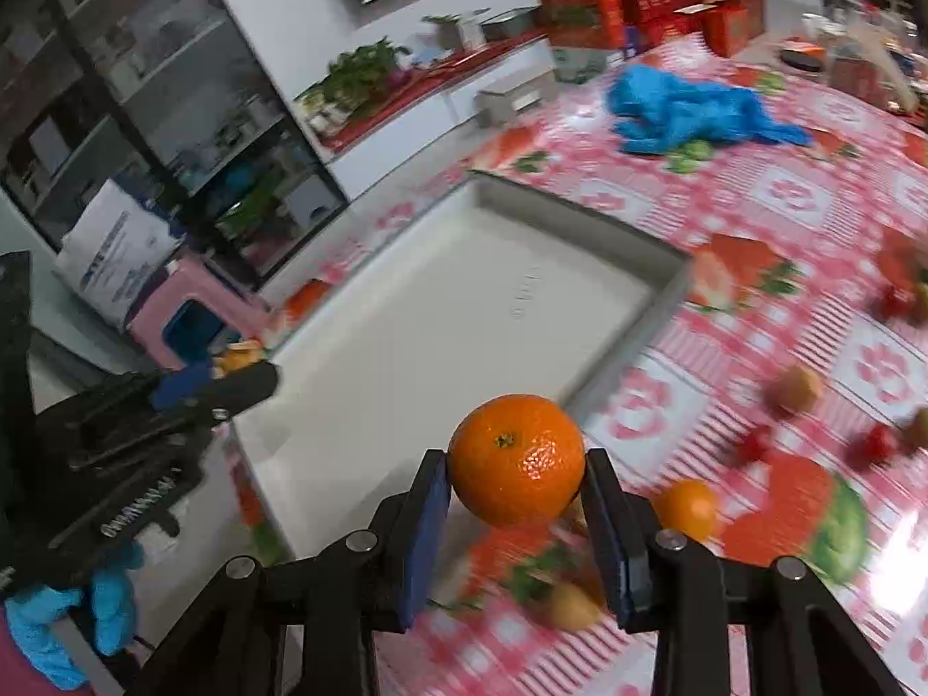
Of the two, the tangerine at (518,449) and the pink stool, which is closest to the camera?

The tangerine.

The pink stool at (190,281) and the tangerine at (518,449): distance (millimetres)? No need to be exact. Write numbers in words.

One thousand one hundred seventy-nine millimetres.

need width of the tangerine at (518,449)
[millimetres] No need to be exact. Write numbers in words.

Thirty-seven millimetres.

